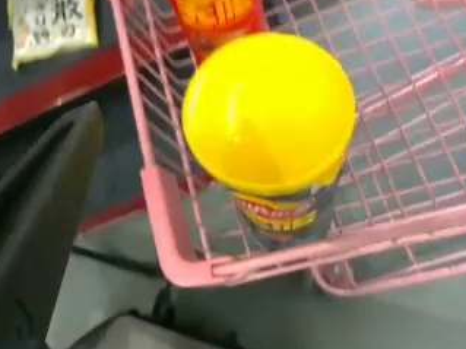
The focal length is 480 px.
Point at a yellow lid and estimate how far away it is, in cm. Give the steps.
Position in the image: (269, 98)
Edge pixels: (186, 93), (351, 134)
Apparent size = sqrt((351 - 186)**2 + (134 - 93)**2) = 170 px
Real size ~ 6.7 cm
Depth = focal length * real size / apparent size = 480 * 6.7 / 170 = 18.9 cm
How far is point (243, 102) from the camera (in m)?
0.181
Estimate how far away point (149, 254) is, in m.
1.094
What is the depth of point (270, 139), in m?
0.176
